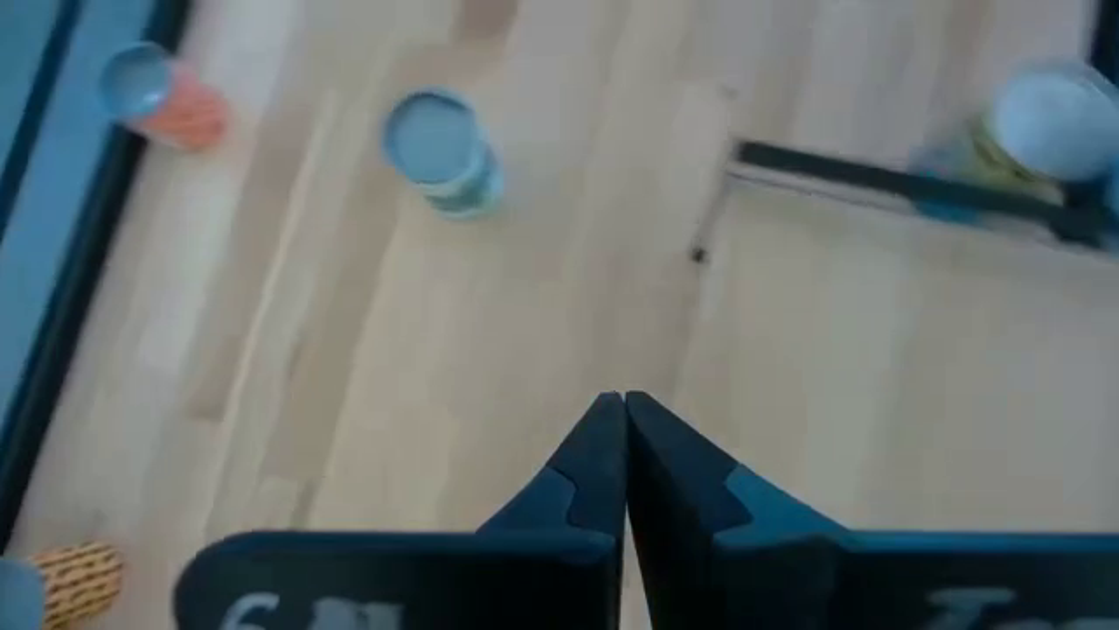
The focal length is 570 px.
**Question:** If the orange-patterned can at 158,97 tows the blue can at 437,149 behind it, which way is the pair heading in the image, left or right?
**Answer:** Left

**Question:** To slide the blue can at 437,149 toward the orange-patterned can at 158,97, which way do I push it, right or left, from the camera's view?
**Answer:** Left

